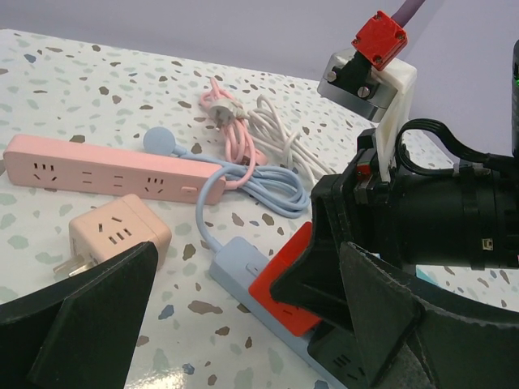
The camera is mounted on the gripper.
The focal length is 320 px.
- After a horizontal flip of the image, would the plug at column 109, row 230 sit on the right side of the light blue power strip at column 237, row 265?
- Yes
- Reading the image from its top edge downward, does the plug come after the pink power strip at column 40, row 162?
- Yes
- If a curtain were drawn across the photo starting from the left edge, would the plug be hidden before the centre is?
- Yes
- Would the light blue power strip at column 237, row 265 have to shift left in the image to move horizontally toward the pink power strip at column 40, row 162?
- Yes
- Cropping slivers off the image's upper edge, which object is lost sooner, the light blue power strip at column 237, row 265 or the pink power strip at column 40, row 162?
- The pink power strip
